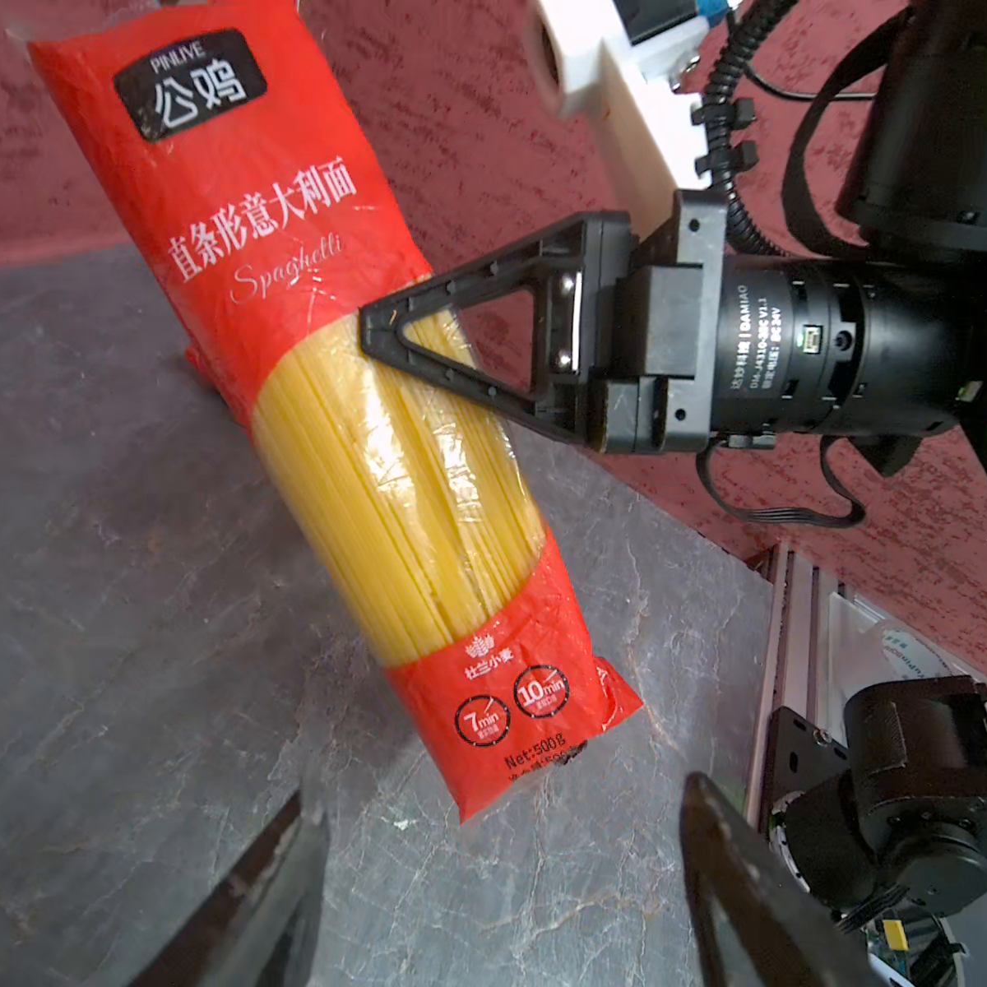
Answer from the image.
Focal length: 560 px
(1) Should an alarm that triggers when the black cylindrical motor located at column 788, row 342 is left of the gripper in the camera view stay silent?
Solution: yes
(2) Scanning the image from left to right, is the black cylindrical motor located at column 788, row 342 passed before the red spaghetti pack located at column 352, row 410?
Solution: no
